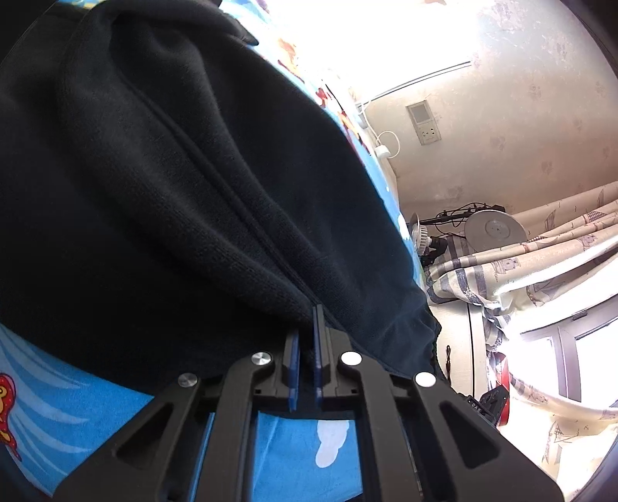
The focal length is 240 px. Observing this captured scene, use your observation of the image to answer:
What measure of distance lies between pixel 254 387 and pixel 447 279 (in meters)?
0.651

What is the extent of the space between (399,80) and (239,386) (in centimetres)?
89.4

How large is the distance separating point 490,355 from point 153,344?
0.769m

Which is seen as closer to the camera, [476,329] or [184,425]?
[184,425]

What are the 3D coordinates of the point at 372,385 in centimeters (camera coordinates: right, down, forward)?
(1.9, 3.9, 6.1)

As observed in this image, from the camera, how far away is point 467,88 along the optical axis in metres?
0.532

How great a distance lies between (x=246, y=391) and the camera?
0.060 meters

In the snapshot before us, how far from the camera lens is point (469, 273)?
1.804ft

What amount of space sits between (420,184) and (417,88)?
394 mm

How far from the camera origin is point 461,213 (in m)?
0.793

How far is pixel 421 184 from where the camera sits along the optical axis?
865mm

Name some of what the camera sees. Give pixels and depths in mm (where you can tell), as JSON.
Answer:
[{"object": "pants", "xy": [174, 193]}, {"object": "lamp", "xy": [494, 232], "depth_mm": 704}, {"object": "charger", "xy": [382, 151]}]

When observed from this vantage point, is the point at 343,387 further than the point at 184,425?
Yes

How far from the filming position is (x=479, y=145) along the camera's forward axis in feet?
2.179

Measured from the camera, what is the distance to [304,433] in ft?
0.495

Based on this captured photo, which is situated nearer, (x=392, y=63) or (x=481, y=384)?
(x=481, y=384)

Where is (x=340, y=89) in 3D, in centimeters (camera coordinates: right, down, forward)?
(9.9, -50.1, 59.6)

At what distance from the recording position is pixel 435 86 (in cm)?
57.7
